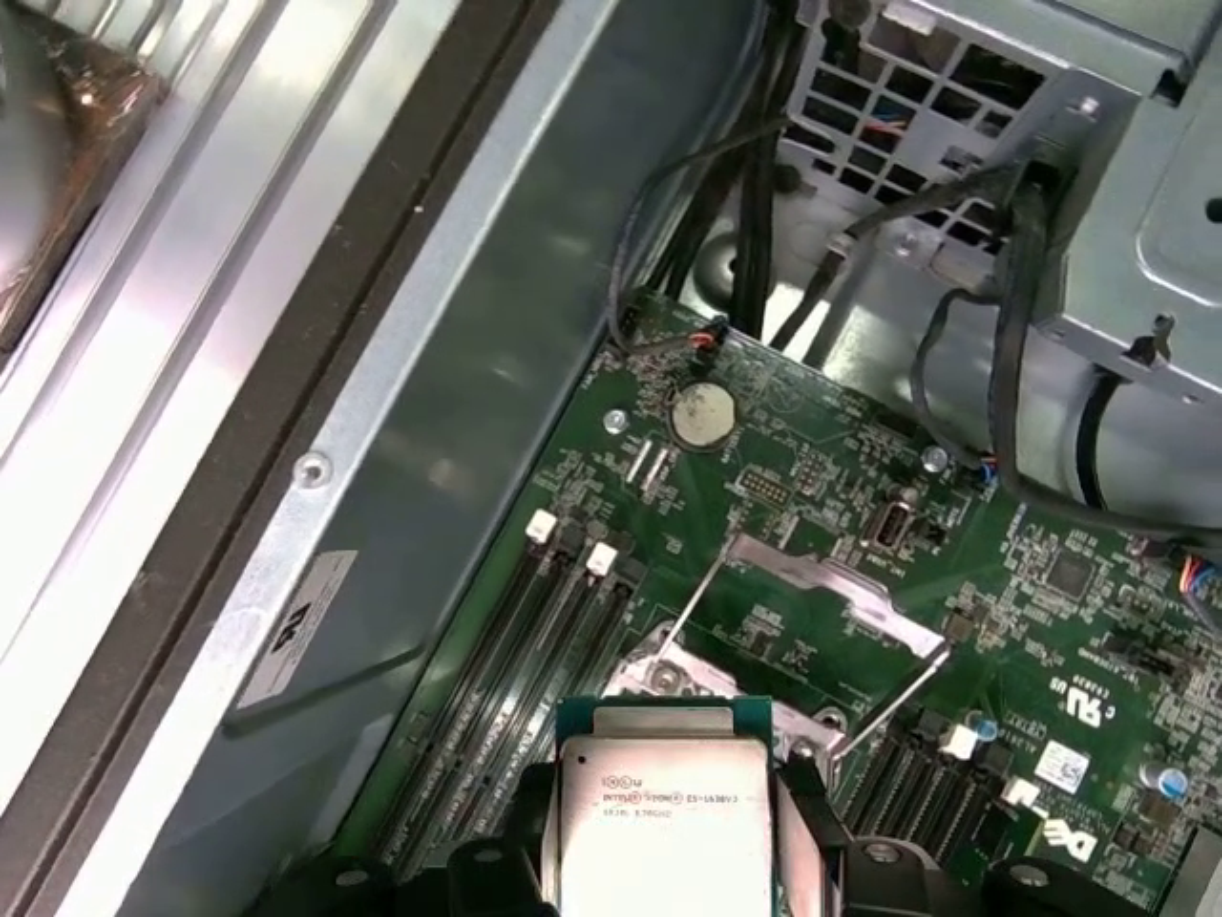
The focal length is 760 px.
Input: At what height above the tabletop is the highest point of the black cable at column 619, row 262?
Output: 6.1 centimeters
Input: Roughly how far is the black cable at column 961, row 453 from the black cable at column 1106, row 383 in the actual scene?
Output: 6.4 centimeters
